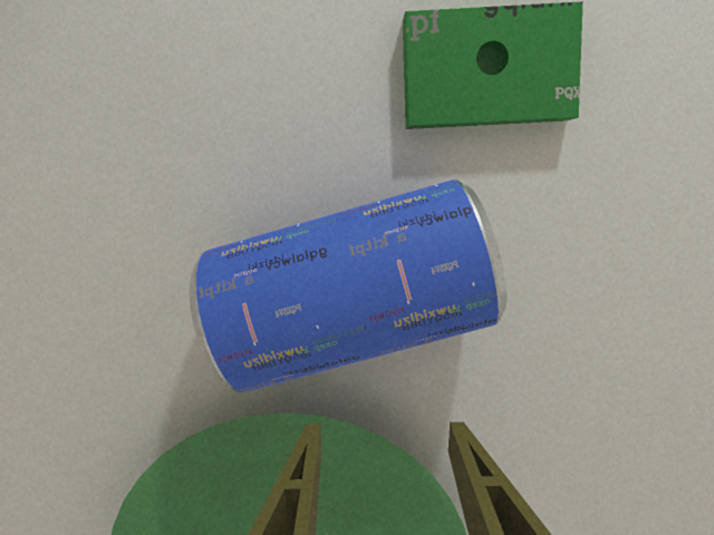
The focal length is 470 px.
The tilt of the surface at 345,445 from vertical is 59 degrees.
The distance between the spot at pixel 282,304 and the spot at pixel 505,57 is 0.151 metres.
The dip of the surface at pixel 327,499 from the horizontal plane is 0 degrees.
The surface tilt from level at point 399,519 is 22 degrees.
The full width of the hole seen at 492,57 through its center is 0.014 metres.
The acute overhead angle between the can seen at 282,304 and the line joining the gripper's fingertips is 15 degrees.
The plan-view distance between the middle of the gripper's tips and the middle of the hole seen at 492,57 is 0.149 metres.
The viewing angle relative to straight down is 11 degrees.
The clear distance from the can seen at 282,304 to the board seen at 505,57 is 0.028 metres.
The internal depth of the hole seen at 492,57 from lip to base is 0.009 metres.
